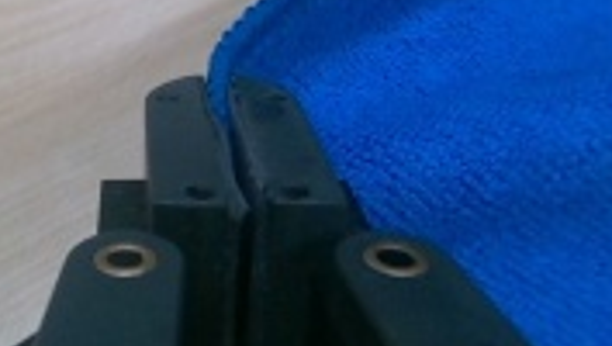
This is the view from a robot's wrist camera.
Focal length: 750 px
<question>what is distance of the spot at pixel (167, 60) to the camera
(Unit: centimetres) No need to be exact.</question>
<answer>About 19 cm.</answer>
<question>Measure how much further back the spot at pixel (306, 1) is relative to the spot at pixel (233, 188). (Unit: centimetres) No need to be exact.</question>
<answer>My estimate is 7 cm.</answer>
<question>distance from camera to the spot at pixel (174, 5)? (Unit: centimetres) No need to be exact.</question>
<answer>21 cm or so.</answer>
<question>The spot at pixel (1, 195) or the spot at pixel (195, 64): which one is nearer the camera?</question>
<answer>It's the spot at pixel (1, 195).</answer>
